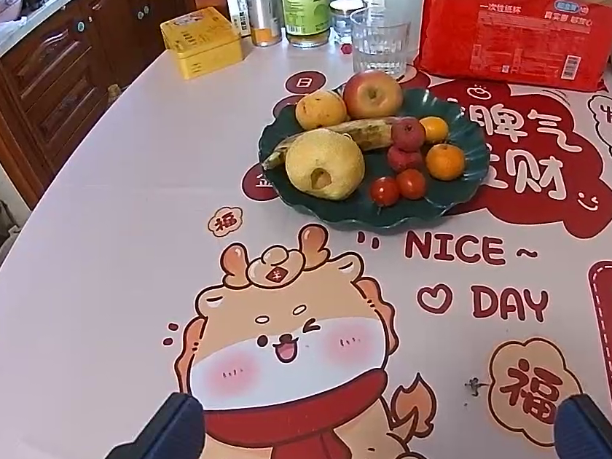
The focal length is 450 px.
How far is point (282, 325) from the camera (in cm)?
35.6
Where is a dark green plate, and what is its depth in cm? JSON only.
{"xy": [358, 210], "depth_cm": 41.5}
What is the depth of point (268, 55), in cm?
62.5
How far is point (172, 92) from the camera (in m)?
0.571
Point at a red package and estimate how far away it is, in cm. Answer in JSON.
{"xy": [492, 33], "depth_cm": 51.1}
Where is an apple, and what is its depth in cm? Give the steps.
Pixel: (370, 92)
Opposite edges: (343, 98), (402, 90)
Size in the image = √((402 − 343)² + (98 − 90)²) = 60 px
Real size ≈ 6.5 cm
Depth = focal length × real size / size in the image = 450 × 6.5 / 60 = 48.8 cm
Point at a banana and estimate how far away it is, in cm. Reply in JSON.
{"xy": [370, 135], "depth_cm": 44.0}
